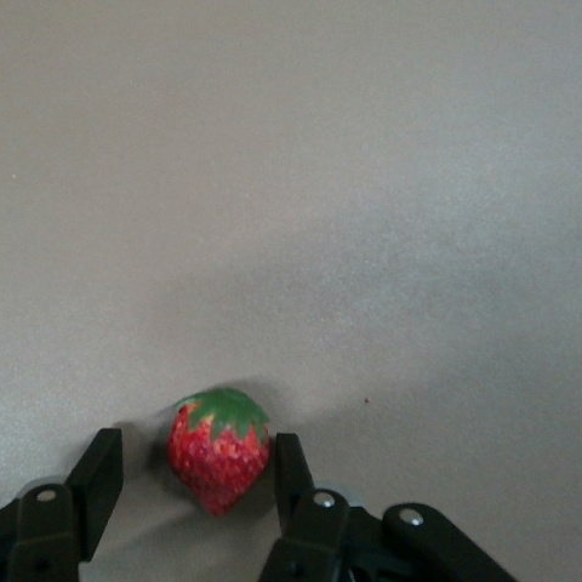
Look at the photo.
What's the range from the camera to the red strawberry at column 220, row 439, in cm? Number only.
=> 13.7
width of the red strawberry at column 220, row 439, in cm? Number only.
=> 3.3
